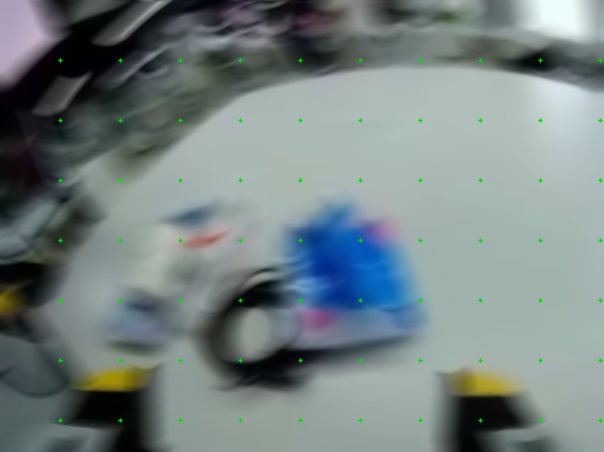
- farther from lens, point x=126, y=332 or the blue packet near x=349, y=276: point x=126, y=332
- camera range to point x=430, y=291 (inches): 8.9
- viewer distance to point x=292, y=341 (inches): 7.5
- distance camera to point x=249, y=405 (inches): 7.4
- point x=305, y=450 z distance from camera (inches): 6.0
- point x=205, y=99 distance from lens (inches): 124.2
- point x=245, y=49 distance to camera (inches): 122.9
